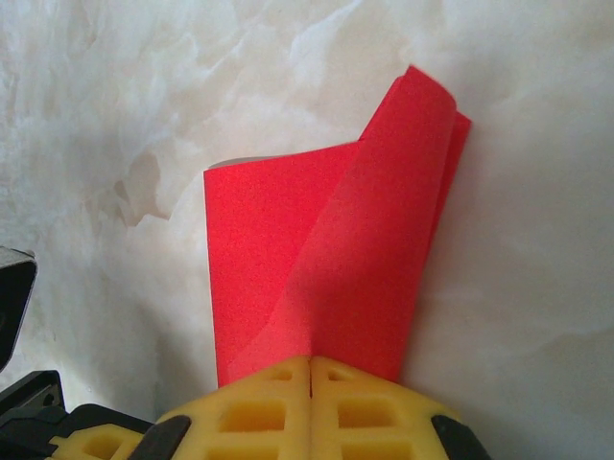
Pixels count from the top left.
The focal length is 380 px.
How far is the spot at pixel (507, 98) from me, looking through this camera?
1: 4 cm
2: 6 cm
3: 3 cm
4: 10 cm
2
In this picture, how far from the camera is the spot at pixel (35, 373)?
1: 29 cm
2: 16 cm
2
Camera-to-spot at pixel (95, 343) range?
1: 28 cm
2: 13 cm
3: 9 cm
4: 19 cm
4
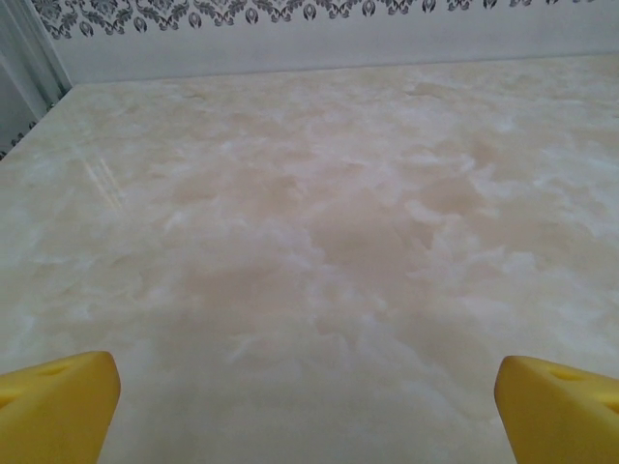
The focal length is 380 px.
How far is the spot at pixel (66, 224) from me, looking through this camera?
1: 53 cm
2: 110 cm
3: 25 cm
3
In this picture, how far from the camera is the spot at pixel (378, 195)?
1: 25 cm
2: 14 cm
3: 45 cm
1
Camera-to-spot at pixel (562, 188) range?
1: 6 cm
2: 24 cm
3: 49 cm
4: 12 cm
2
